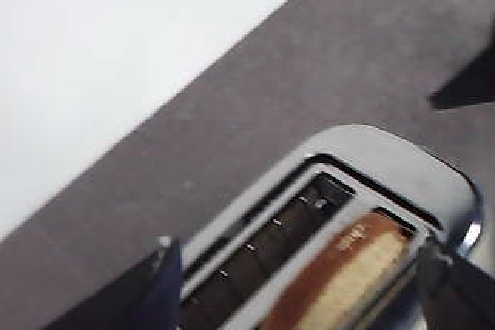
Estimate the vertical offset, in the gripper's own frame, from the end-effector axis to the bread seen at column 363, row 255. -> down: 0.148 m
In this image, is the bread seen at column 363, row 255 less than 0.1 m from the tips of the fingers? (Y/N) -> N
